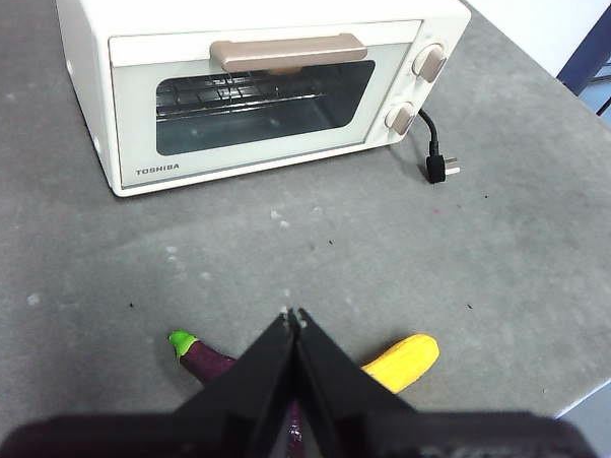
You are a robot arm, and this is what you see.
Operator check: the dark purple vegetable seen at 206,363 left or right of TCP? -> Left, judging by the image.
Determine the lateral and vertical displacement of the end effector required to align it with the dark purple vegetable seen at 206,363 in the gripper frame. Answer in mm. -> It's 72 millimetres left and 159 millimetres down in the gripper's frame.
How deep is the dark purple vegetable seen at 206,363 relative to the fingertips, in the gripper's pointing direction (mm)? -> I'd say 207 millimetres.
